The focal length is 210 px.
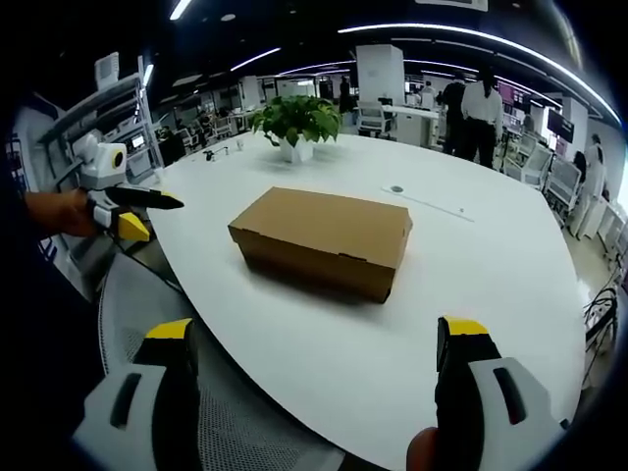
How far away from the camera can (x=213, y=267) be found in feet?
1.34

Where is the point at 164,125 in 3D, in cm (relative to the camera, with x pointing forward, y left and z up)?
(460.9, 476.7, 339.3)

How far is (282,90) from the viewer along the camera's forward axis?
5.50 meters

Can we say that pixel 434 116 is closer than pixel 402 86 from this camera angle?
Yes

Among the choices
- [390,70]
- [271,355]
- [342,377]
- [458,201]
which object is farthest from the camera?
[390,70]

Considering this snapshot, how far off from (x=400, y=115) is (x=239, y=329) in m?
3.38

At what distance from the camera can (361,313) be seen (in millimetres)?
300

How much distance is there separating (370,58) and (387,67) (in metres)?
0.52

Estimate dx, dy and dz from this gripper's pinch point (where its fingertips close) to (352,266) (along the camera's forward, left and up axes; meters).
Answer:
(0.156, -0.042, 0.007)

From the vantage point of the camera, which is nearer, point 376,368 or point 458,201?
point 376,368

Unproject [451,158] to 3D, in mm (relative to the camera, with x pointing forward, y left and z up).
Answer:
(827, -690, 371)

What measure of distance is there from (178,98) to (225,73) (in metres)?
1.76

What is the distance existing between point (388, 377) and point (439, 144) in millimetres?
3029

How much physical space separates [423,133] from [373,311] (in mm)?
3352

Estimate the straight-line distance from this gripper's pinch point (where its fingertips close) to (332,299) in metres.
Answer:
0.21

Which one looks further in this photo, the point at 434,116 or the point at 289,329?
the point at 434,116

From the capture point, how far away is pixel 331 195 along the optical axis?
1.332 ft

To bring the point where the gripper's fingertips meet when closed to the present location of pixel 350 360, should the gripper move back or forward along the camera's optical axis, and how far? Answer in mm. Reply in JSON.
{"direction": "forward", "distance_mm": 114}

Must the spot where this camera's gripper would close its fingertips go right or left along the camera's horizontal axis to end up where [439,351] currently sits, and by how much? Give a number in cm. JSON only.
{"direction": "right", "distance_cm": 5.1}

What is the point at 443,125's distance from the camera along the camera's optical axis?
2.11 meters

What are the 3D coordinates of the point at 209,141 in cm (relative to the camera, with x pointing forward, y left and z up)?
(505.5, 306.1, 262.8)

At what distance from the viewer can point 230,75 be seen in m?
4.97

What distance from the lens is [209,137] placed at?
5025mm

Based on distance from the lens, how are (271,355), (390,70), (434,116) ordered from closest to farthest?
1. (271,355)
2. (434,116)
3. (390,70)

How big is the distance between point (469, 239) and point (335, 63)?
6648 mm

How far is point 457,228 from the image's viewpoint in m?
0.43

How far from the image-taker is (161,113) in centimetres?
436.9
